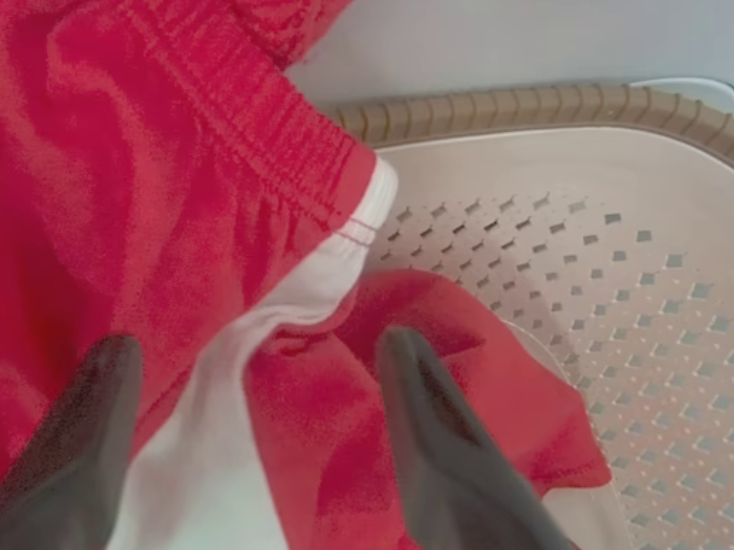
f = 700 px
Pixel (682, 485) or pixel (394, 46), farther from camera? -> Pixel (682, 485) sits farther back.
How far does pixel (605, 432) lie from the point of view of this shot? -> Depth: 0.32 metres.
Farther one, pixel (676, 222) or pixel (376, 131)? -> Looks like pixel (676, 222).
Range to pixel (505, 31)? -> 0.20 metres, roughly.
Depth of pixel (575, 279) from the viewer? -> I'd estimate 0.30 metres.
